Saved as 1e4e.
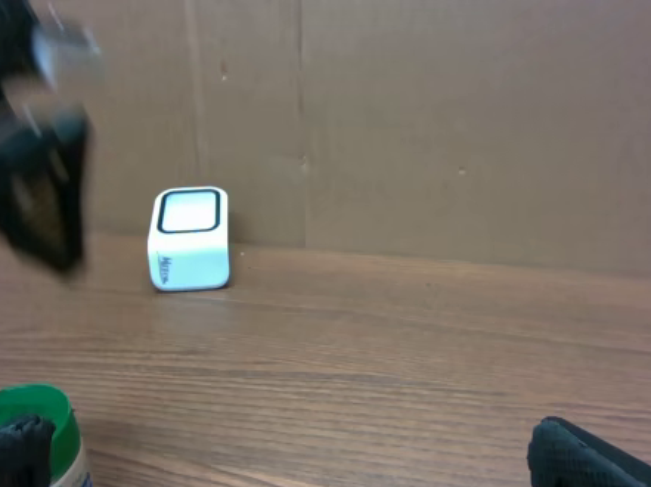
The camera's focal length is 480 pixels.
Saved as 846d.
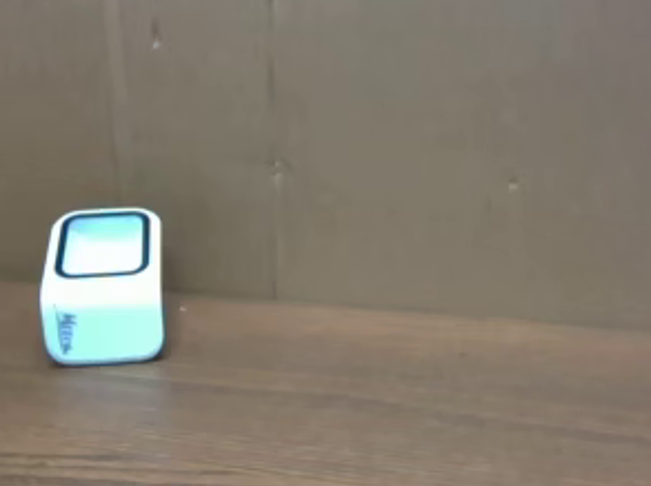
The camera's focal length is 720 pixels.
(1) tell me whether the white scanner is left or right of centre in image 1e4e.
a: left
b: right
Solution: a
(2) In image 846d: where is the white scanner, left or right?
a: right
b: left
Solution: b
